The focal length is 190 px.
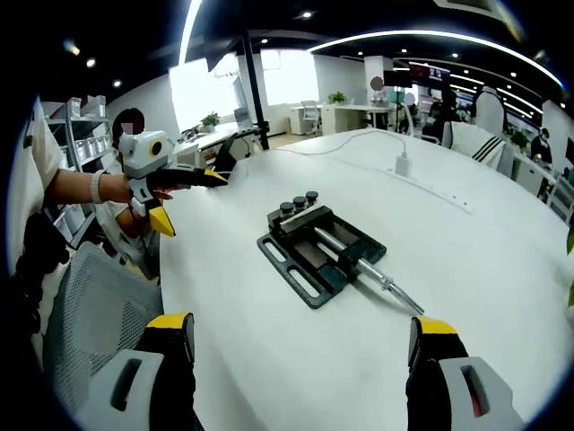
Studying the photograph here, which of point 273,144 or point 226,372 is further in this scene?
point 273,144

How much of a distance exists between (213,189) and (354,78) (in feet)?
20.00

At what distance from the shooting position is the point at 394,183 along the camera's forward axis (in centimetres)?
41.3

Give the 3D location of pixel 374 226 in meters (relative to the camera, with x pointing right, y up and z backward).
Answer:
(0.130, 0.003, -0.302)

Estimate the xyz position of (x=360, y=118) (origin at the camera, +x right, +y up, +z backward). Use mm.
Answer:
(1380, 2418, -3514)

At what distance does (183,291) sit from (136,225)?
0.457 ft

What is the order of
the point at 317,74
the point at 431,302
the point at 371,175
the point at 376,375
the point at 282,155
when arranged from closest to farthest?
1. the point at 376,375
2. the point at 431,302
3. the point at 371,175
4. the point at 282,155
5. the point at 317,74

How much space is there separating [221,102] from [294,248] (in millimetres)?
4323

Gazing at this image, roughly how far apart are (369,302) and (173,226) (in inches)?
17.01

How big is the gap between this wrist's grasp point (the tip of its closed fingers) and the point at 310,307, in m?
0.09

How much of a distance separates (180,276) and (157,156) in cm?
19.8

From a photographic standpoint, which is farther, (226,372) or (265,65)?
(265,65)

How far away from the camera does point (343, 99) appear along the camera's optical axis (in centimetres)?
350.5

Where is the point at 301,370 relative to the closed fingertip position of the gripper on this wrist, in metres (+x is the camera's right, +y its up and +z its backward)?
(0.000, -0.077, -0.023)

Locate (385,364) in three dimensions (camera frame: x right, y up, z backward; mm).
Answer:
(87, -134, -138)

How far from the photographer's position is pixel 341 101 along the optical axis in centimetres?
352.9

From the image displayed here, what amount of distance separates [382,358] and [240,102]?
0.95 meters

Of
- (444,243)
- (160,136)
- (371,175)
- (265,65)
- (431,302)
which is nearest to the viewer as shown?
(431,302)

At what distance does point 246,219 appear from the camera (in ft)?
1.20

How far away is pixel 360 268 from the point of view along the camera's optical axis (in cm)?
19.8

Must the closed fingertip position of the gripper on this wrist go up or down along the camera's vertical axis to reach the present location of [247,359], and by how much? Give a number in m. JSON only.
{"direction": "down", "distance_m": 0.076}

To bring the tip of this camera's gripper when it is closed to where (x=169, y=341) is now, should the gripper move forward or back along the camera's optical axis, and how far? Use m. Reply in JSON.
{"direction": "back", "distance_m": 0.063}

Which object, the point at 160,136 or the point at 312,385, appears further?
the point at 160,136

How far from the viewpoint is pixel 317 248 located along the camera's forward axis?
9.67 inches

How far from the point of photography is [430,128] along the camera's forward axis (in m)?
1.54

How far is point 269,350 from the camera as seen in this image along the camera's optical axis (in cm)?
16.8

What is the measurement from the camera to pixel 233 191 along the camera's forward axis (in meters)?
0.48
